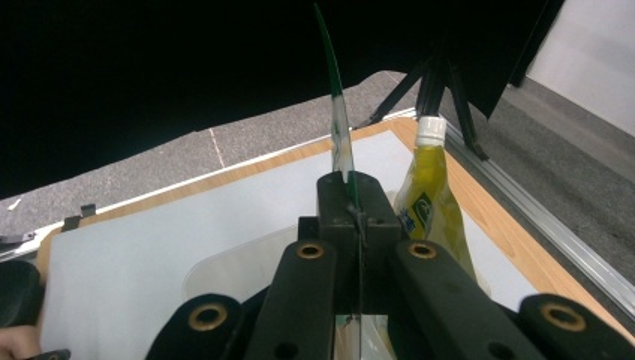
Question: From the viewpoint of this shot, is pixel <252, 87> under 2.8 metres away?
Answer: Yes

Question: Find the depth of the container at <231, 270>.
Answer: 310 millimetres

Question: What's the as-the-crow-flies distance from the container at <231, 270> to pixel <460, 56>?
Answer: 1310 millimetres

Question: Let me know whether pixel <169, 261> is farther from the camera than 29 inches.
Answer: No

